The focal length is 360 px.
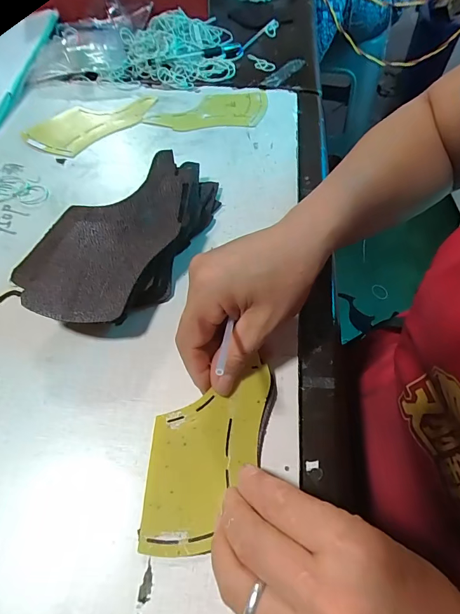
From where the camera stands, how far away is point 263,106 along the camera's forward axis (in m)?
0.44

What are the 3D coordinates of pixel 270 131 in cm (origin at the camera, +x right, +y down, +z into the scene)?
(4.7, -20.1, 41.4)

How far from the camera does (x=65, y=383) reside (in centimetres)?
26.6

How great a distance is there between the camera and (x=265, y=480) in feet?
0.61

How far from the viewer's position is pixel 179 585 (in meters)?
0.20

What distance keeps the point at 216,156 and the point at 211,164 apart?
18mm

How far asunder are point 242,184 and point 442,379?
0.852 feet

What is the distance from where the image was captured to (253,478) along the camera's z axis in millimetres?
193

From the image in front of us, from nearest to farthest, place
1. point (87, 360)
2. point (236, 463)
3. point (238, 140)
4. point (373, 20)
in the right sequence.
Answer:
point (236, 463) → point (87, 360) → point (238, 140) → point (373, 20)

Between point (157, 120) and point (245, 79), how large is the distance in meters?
0.14

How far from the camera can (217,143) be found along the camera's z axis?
0.41 m

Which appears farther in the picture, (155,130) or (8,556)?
(155,130)

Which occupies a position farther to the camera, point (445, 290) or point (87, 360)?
point (87, 360)

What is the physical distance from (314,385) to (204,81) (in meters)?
0.43

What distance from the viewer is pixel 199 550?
0.21m

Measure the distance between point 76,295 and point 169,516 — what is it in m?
0.16

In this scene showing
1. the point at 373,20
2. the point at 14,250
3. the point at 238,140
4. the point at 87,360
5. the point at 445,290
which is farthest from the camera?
the point at 373,20

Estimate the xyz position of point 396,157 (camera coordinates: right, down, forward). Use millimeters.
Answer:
(137, -123, 297)

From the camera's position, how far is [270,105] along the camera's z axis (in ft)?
1.46

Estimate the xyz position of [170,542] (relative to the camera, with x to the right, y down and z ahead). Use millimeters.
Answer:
(-35, 137, 210)

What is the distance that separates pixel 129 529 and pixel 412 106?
39.2 cm

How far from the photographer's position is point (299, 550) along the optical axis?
0.16 m
